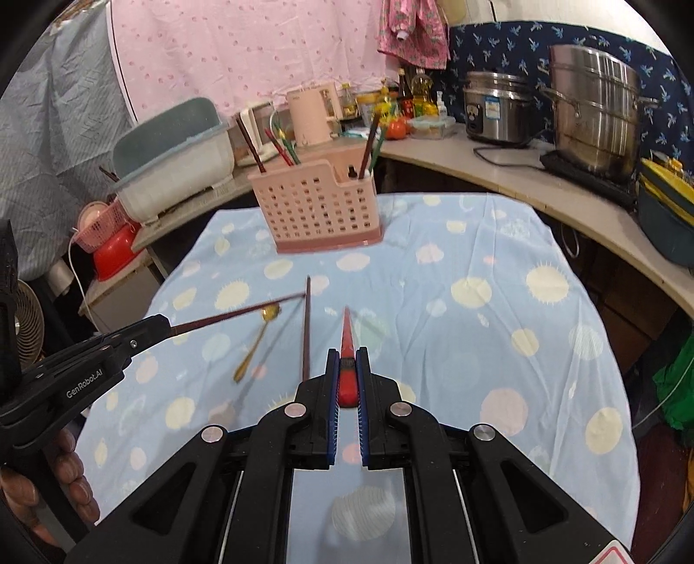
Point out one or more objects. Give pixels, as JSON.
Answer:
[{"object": "bright red chopstick", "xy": [346, 336]}]

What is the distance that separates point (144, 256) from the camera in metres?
0.660

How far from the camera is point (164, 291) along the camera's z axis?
44.3 centimetres

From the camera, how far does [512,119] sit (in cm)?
60.0

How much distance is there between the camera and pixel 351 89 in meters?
0.968

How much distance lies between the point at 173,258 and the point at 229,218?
266 mm

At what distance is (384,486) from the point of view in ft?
0.557

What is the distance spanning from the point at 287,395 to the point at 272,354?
58mm

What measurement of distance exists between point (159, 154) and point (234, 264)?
675mm

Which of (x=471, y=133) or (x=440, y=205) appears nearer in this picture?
(x=440, y=205)

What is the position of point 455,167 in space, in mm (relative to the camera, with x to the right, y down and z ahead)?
(257, -300, 565)

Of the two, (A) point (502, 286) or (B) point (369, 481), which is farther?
(A) point (502, 286)

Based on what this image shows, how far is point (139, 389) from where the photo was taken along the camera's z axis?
27.4cm

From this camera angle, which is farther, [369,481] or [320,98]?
[320,98]

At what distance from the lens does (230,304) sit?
0.377 metres

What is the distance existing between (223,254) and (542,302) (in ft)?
1.780

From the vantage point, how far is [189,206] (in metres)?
0.640

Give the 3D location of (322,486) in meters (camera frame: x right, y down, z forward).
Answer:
(-0.022, 0.160, 0.178)
